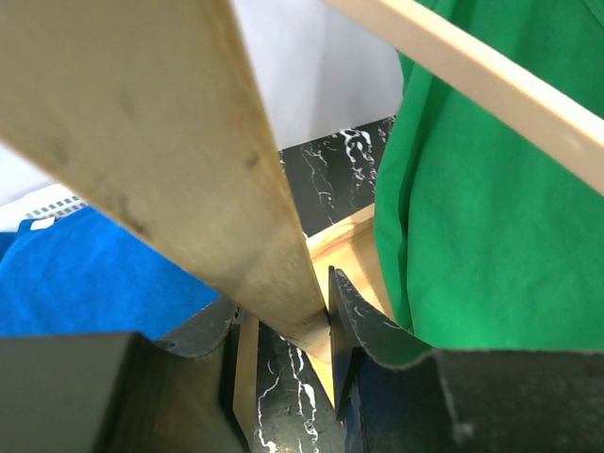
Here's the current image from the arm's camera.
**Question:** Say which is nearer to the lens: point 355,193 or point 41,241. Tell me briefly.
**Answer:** Point 41,241.

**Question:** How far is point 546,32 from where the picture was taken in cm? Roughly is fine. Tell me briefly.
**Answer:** I'd estimate 19 centimetres.

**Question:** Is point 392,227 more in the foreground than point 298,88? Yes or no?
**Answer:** Yes.

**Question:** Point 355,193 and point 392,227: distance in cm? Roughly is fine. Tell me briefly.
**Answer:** About 15 centimetres apart.

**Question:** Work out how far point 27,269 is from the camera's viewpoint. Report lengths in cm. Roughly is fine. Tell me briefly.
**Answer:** The depth is 40 centimetres.

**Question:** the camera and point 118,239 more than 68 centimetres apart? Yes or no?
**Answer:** No.

